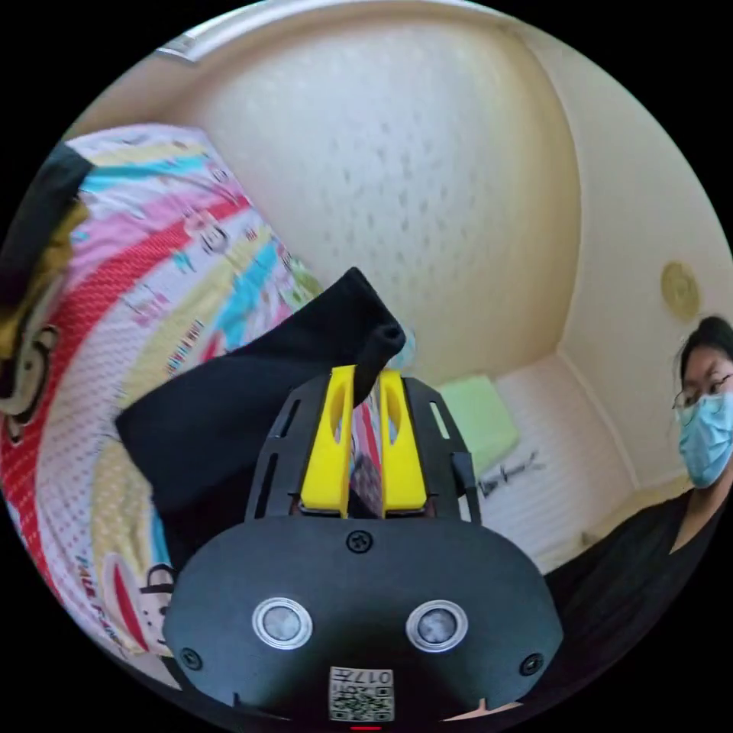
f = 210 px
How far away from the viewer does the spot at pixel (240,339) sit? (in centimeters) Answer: 55.0 centimeters.
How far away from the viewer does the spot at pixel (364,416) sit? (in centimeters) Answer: 122.0 centimeters.
